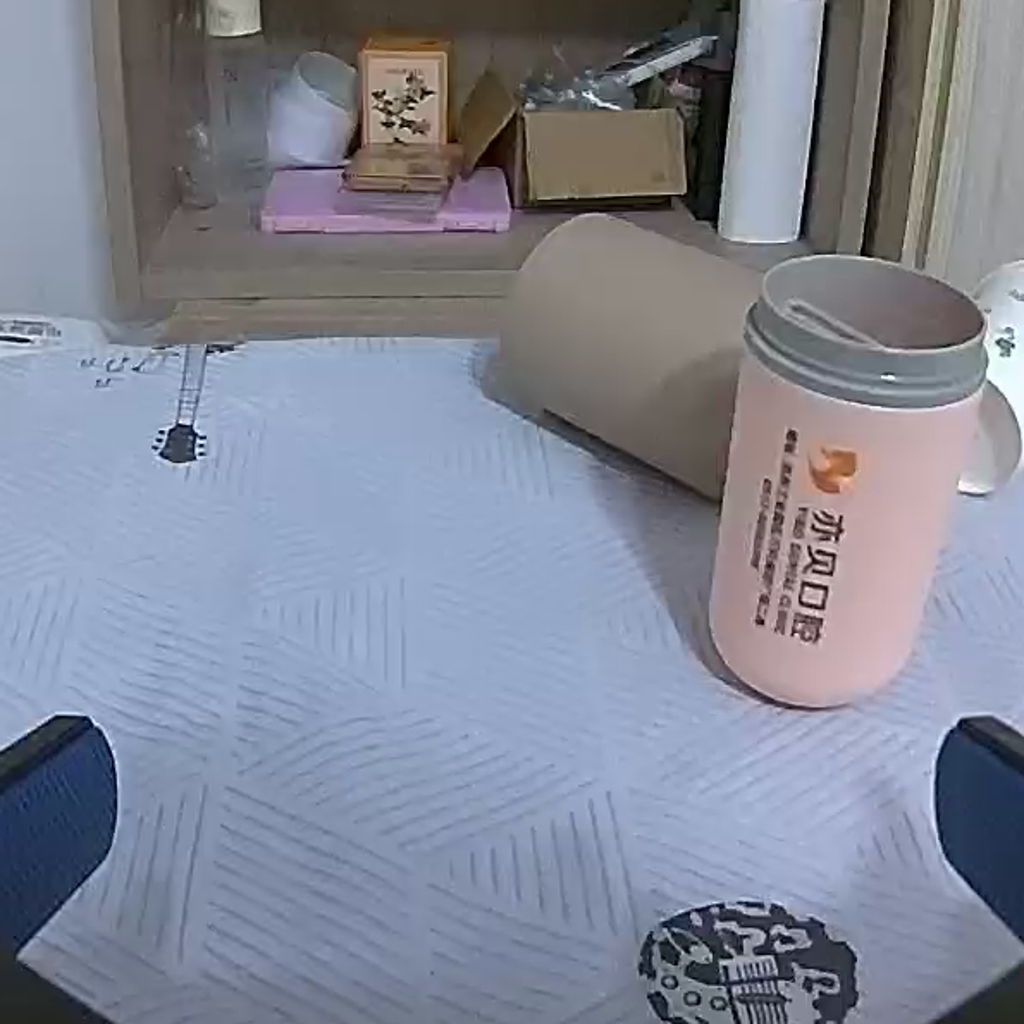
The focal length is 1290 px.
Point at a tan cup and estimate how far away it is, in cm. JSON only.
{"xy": [618, 367], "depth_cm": 43.0}
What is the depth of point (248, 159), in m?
0.944
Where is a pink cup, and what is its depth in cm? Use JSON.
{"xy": [837, 505], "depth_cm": 30.5}
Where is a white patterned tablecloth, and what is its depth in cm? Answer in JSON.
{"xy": [326, 642], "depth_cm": 36.8}
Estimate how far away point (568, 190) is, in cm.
90.3
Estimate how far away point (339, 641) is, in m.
0.368
